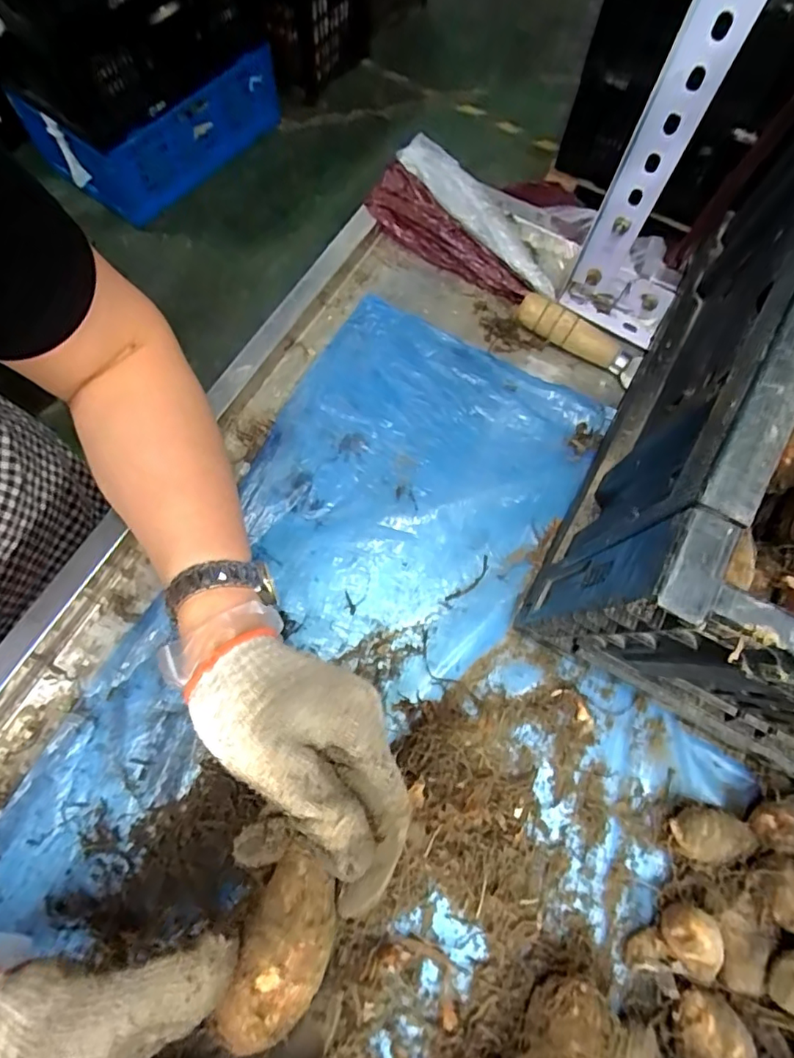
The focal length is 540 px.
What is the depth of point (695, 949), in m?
0.288
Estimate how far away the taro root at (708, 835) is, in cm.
32.2
